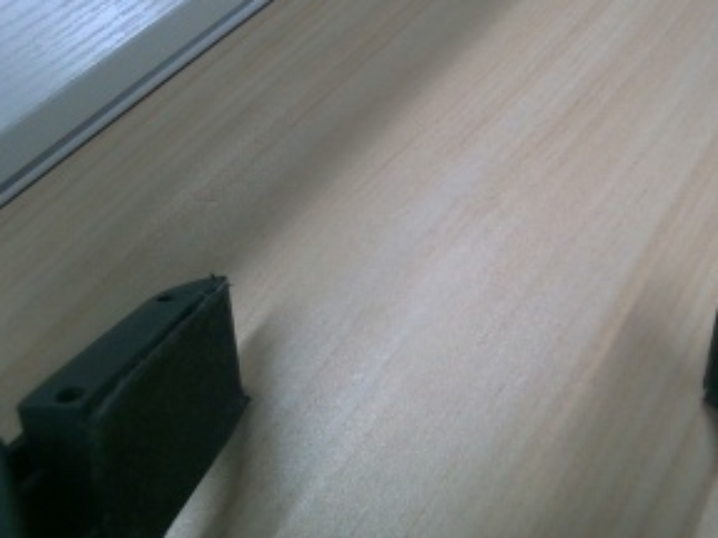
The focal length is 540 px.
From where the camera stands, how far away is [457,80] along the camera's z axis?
0.159m

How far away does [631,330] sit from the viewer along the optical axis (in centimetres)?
12.0

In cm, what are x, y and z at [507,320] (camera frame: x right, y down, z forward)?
(3.5, 1.2, 12.5)

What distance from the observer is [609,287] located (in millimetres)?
126

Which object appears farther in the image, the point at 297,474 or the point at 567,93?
the point at 567,93

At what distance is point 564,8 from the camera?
17.0cm

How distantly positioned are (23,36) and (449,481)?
0.182 metres

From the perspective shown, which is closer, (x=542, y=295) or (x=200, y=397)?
(x=200, y=397)

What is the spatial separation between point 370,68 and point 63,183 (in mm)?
91

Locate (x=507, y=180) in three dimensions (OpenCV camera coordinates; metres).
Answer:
(0.040, -0.024, 0.142)

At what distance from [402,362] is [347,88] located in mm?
85

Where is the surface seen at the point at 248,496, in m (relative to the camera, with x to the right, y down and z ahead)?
(-0.022, 0.046, 0.113)

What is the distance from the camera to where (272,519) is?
11.1 cm

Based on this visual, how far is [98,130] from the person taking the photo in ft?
0.534

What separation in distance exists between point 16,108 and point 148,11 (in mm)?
50

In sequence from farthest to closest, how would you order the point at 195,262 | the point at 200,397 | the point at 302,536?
the point at 195,262
the point at 302,536
the point at 200,397

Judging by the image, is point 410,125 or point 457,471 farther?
point 410,125

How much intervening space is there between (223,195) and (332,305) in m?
0.044

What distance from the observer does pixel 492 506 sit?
0.107 m

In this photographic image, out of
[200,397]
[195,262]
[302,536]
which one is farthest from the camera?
[195,262]

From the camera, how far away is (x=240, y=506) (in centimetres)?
11.2

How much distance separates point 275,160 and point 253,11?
2.47 inches

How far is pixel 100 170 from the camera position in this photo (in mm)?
155
